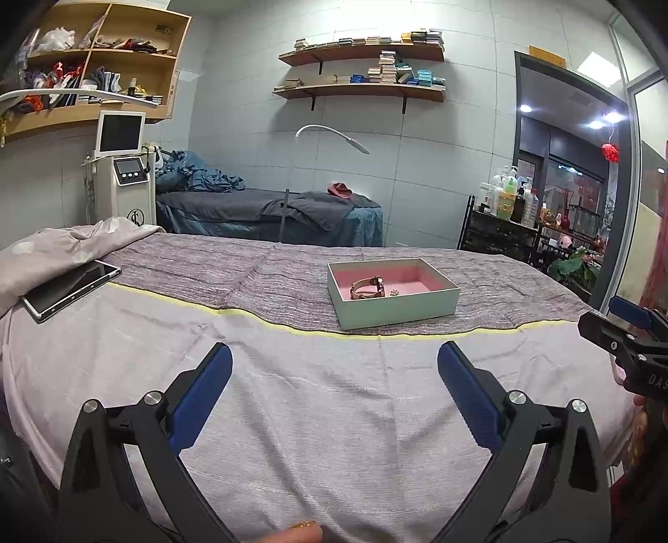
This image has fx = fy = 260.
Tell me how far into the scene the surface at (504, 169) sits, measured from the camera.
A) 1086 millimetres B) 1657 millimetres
A)

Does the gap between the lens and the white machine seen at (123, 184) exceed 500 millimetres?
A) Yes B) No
A)

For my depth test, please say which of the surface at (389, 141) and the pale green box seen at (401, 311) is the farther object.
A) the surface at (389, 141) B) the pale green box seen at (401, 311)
A)

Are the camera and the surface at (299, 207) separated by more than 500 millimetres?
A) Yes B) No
A)

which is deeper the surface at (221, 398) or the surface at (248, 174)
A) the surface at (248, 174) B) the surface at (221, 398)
A)

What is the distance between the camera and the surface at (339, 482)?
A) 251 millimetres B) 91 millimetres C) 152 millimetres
C)

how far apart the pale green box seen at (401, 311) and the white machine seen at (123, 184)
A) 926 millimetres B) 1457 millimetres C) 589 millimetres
B)

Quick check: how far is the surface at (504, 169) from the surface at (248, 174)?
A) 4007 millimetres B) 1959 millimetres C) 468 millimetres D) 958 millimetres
B)

